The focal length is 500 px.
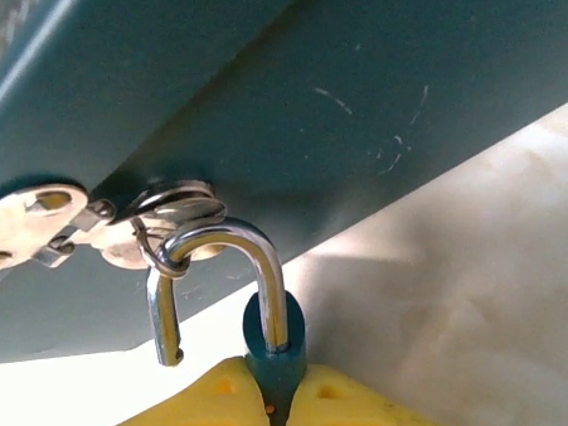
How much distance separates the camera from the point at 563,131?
3.17 inches

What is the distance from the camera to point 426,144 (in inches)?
3.16

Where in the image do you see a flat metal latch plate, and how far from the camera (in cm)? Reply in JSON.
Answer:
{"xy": [11, 230], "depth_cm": 5.7}

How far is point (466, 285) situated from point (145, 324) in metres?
0.083

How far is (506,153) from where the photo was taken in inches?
3.38

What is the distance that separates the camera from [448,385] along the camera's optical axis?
88 millimetres

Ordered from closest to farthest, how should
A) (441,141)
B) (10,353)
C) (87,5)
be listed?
(87,5)
(441,141)
(10,353)

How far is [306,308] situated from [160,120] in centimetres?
6.8

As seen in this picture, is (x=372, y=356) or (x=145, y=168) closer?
(x=145, y=168)

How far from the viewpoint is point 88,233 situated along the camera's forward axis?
7.0cm

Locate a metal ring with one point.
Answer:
[173,269]

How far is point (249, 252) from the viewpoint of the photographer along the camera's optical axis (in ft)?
0.247

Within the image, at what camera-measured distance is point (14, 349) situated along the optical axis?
4.53 inches

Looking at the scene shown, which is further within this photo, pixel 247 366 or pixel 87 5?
pixel 247 366

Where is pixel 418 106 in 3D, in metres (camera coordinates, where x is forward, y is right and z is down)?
(0.070, 0.019, -0.015)

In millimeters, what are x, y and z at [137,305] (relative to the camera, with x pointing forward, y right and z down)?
(115, -34, 22)

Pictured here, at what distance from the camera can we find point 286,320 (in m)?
0.083

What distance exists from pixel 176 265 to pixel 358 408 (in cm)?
3.5

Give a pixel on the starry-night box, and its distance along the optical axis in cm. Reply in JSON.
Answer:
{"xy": [291, 64], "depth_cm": 5.5}

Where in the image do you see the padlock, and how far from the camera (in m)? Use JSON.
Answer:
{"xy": [276, 338], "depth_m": 0.082}
